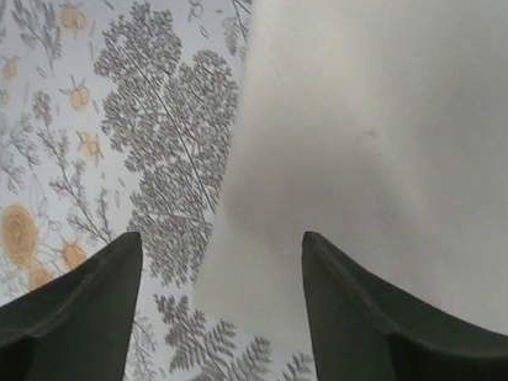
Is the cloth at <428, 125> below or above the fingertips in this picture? above
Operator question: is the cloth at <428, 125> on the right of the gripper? yes
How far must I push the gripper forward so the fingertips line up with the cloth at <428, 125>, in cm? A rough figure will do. 4 cm
